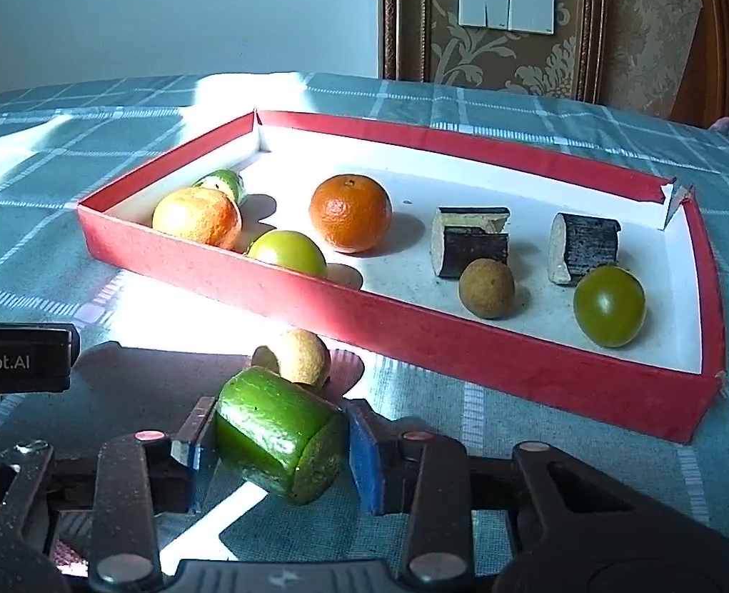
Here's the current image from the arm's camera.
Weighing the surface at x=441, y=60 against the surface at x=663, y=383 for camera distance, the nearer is the surface at x=663, y=383.
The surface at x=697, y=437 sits 7.3in from the camera.
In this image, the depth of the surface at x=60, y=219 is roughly 12.1in.
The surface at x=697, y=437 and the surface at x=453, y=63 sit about 30.3in from each other.
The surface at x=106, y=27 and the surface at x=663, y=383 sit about 37.3in from each other.
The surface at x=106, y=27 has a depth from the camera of 30.0in.
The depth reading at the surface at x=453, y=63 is 32.2in.
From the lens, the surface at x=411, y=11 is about 29.7in away.
